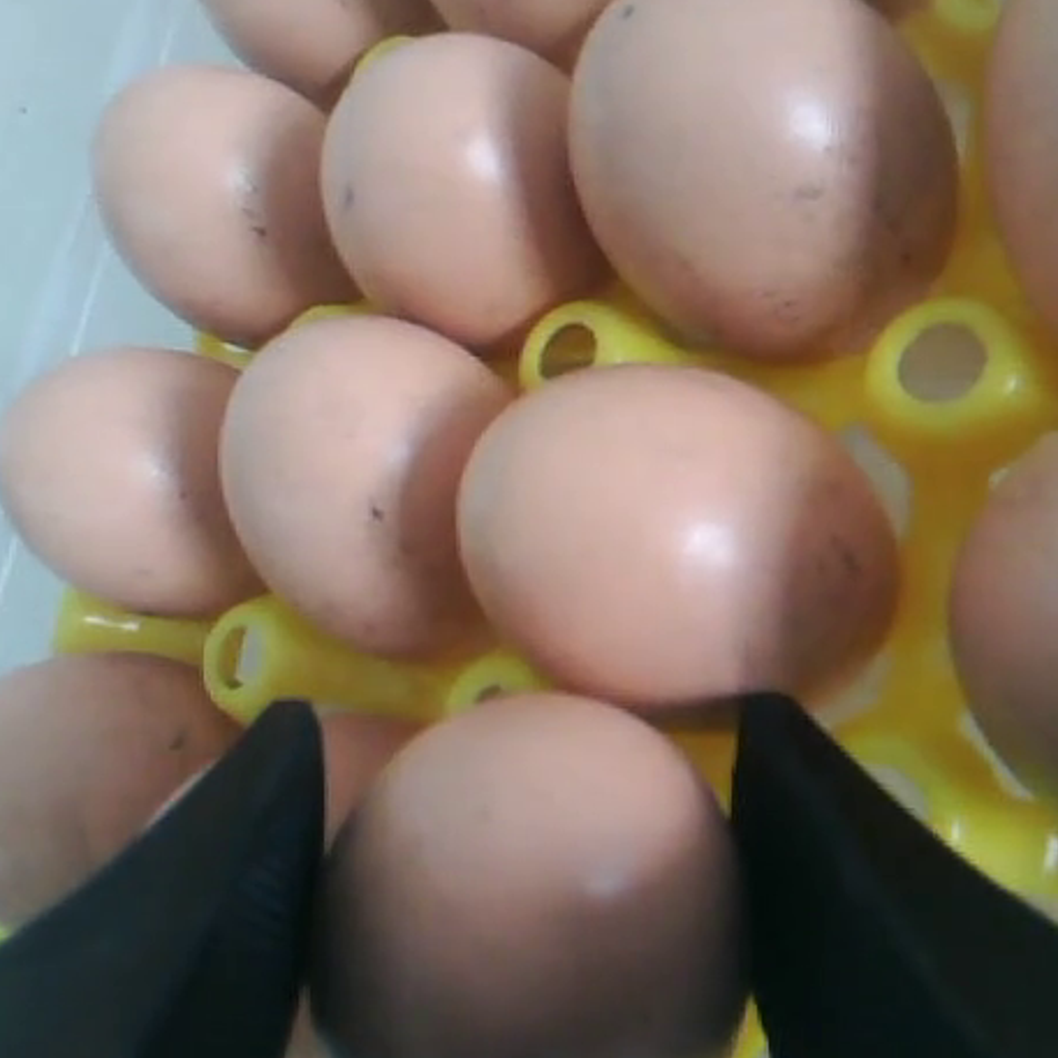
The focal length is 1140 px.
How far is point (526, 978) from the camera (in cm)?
9.0
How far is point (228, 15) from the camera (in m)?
0.195
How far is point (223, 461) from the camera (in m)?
0.156
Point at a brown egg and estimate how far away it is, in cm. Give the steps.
Location: (762, 142)
Opposite edges: (572, 163), (954, 163)
Size in pixels = 954 - 572 = 382 px
Actual size ≈ 4.3 cm
Depth = focal length * actual size / size in pixels = 1140 * 4.3 / 382 = 12.8 cm
